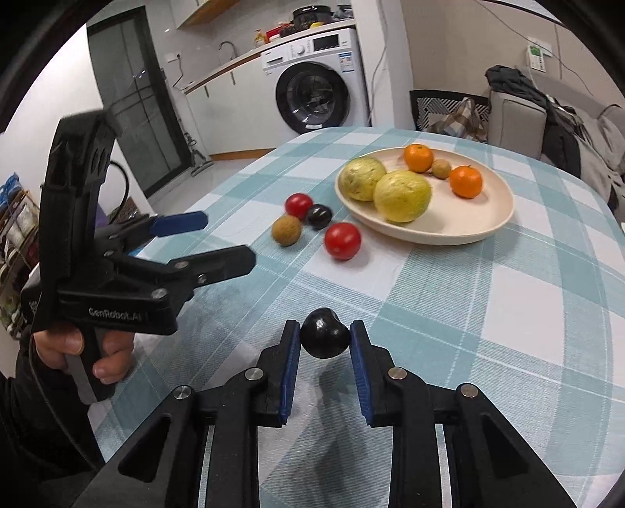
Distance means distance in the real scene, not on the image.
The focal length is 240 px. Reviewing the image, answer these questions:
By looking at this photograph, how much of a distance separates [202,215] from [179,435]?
206 mm

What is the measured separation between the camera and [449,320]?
0.145m

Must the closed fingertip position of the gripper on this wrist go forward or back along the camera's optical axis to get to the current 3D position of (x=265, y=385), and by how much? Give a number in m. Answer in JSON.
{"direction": "back", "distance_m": 0.053}

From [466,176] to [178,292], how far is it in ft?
0.877

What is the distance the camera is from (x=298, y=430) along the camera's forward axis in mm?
116

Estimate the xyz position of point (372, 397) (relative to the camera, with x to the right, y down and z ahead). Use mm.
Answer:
(16, 41, 70)

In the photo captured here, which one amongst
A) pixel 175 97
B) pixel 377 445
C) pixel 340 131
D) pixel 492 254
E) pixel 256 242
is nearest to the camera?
pixel 377 445

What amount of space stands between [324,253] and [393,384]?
150 millimetres

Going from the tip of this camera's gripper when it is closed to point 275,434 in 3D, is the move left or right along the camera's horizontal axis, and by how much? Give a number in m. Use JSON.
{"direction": "left", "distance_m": 0.029}

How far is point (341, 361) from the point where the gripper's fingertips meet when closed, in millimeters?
26

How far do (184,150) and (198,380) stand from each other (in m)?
2.488

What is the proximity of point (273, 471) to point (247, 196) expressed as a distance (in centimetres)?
32.6

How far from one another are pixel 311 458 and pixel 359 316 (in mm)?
98

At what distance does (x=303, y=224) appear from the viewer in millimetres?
246

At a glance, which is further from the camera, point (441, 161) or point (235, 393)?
point (441, 161)

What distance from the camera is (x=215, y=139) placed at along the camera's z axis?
1.843 m

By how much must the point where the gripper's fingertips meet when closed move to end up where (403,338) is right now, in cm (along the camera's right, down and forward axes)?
(5.0, 0.6, 1.5)

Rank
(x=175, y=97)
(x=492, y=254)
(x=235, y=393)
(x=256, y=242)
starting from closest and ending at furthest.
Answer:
(x=235, y=393), (x=492, y=254), (x=256, y=242), (x=175, y=97)

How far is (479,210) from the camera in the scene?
8.21 inches

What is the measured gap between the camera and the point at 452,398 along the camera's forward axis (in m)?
0.065

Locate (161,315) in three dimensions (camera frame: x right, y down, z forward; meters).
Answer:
(-0.068, 0.019, 0.082)

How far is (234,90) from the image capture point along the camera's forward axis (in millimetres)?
1321

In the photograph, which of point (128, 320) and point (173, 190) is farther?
point (173, 190)

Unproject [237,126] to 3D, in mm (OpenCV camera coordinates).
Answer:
(-697, -1168, 1590)

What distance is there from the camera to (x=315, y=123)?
3.785 ft

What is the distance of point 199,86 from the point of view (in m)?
1.411

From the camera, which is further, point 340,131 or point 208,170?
point 208,170
